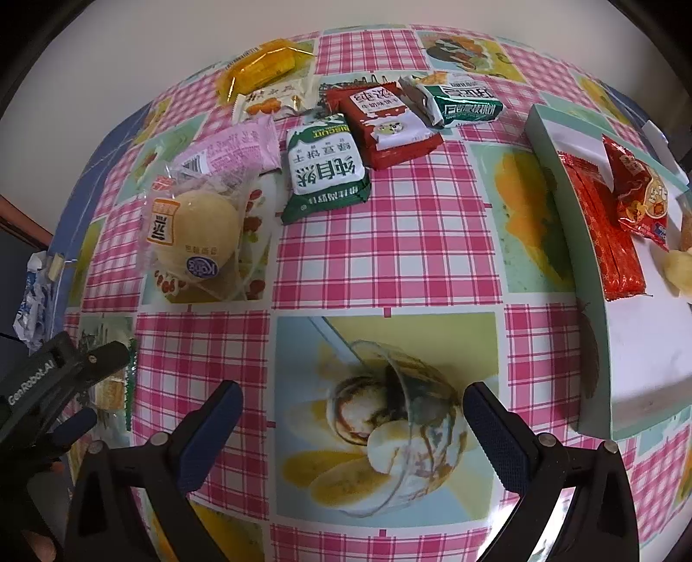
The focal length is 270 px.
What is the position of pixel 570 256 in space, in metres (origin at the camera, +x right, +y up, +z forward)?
(0.136, 0.030, 0.121)

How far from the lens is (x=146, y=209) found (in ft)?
0.40

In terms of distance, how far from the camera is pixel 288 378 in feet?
0.43

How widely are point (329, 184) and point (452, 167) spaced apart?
3.38 inches

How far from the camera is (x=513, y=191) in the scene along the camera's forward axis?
0.458ft

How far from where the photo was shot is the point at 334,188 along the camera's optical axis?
0.13 m

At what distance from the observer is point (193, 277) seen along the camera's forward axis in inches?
5.06

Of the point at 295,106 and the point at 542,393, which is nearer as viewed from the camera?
the point at 542,393

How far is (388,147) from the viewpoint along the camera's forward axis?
0.14 meters

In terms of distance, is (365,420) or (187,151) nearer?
(365,420)

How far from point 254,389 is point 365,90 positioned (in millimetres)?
219

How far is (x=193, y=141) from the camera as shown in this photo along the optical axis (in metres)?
0.21

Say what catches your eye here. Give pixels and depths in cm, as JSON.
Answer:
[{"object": "green-and-white biscuit packet", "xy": [324, 168], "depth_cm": 13.2}, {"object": "red foil packet", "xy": [385, 126], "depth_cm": 13.5}, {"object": "shallow mint-rimmed rectangular tray", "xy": [558, 181], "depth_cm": 11.9}]

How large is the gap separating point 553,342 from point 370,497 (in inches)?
5.04

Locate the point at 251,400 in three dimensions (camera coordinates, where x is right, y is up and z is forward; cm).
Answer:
(-5.4, -5.2, 13.1)

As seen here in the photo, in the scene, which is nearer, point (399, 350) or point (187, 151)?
point (399, 350)

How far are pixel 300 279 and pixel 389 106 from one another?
0.435 feet

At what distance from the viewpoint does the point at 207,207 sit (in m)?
0.12
